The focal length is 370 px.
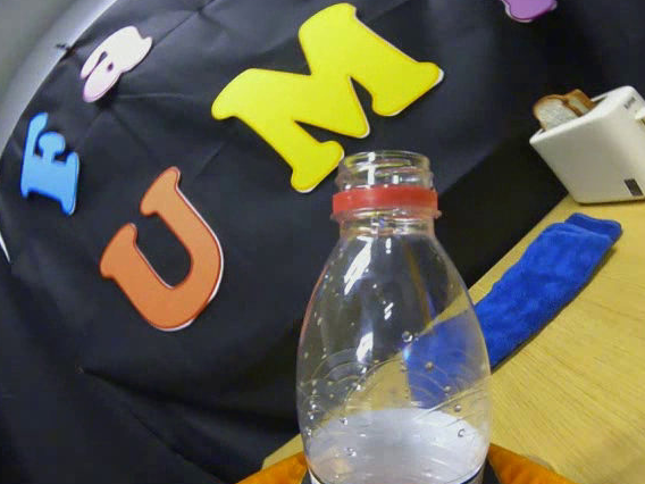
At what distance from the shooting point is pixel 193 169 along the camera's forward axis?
648 millimetres

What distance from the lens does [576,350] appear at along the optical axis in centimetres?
27.3

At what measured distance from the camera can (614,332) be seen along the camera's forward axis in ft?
0.807

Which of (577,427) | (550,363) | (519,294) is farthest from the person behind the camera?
(519,294)

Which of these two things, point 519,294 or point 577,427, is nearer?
point 577,427

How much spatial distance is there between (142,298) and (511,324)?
2.193 feet

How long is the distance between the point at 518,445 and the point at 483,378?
242 mm

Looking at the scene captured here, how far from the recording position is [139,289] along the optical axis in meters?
0.671

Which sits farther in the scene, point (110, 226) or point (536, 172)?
point (110, 226)

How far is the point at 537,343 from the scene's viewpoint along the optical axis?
33.0cm

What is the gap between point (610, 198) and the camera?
391 mm

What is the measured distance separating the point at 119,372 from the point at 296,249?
517 mm

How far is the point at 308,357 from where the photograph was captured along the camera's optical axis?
0.308 ft

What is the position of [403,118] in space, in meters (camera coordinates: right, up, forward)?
(0.124, 0.238, 0.561)

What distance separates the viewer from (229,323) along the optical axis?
2.036 feet

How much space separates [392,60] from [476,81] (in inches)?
5.84

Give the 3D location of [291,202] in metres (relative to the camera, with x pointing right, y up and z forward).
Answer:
(-0.054, 0.075, 0.599)

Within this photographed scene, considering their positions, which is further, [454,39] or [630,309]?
[454,39]

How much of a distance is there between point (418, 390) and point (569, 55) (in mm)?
716

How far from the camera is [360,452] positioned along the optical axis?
0.254 ft

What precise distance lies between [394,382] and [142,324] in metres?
0.722

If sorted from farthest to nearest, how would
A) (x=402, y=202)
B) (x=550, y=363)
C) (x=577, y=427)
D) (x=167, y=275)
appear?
(x=167, y=275)
(x=550, y=363)
(x=577, y=427)
(x=402, y=202)

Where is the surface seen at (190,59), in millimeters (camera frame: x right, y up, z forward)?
(-303, 447, 641)
